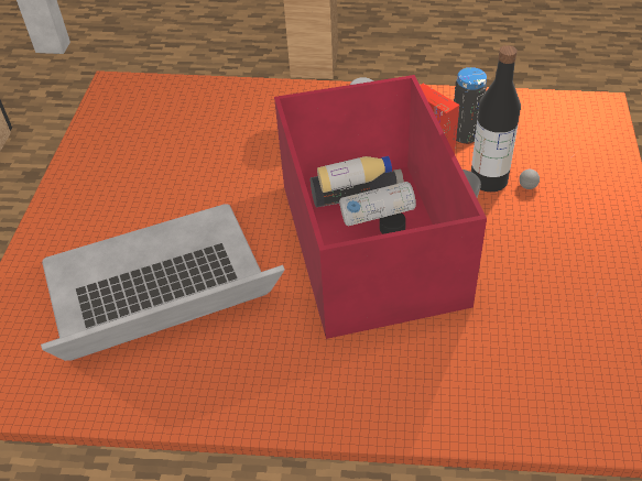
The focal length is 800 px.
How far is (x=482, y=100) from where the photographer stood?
4.694ft

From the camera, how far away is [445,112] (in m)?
1.453

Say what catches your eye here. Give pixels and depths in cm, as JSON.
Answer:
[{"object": "jar", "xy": [468, 101], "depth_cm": 156.5}, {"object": "bottle", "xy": [497, 126], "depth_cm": 142.9}, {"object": "laptop", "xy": [151, 281], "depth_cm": 141.8}, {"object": "cylinder", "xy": [392, 223], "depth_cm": 146.4}]

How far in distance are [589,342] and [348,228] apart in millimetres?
483

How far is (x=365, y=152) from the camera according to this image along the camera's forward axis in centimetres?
155.2

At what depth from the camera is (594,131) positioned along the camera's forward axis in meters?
1.660

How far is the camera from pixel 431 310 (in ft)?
4.389

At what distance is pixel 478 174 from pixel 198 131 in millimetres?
601

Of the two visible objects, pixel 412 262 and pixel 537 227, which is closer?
pixel 412 262

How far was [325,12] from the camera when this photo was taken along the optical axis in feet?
9.397

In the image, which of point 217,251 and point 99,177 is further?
point 99,177

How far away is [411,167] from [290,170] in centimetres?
29.9

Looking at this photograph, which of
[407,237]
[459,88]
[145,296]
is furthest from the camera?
[459,88]

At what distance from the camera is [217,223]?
150.6 centimetres

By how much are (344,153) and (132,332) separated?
534 mm

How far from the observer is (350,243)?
3.853 ft

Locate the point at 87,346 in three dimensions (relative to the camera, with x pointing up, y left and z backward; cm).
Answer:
(-16.1, 35.4, -123.9)

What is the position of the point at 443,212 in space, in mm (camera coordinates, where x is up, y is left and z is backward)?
(49, -217, -1404)
